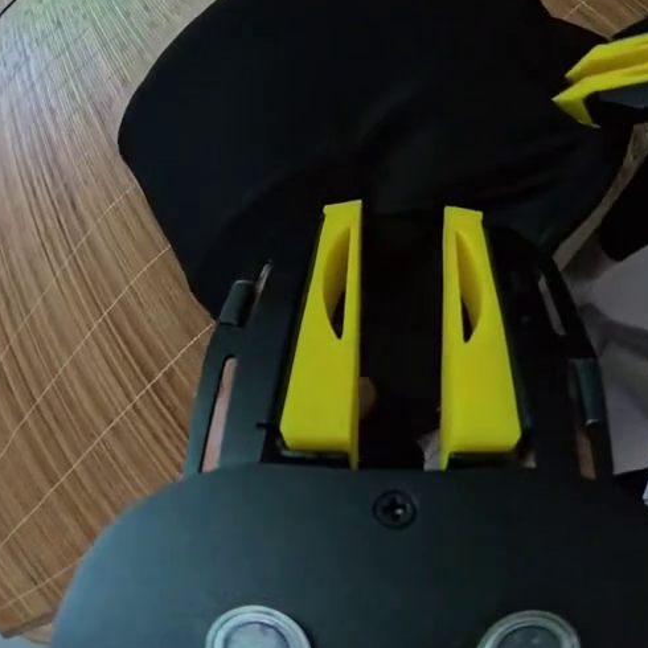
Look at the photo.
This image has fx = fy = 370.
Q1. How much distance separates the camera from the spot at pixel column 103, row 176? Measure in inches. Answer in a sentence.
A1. From the lens, the spot at pixel column 103, row 176 is about 12.0in away.

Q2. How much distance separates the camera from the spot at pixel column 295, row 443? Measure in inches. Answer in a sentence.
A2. From the lens, the spot at pixel column 295, row 443 is about 2.8in away.

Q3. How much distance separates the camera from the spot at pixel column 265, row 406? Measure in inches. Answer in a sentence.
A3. From the lens, the spot at pixel column 265, row 406 is about 3.0in away.

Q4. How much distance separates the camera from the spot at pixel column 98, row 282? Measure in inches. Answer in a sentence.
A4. From the lens, the spot at pixel column 98, row 282 is about 12.1in away.

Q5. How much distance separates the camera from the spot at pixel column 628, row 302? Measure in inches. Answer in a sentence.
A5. From the lens, the spot at pixel column 628, row 302 is about 29.2in away.

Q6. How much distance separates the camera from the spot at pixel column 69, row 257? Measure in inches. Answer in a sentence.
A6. From the lens, the spot at pixel column 69, row 257 is about 12.4in away.

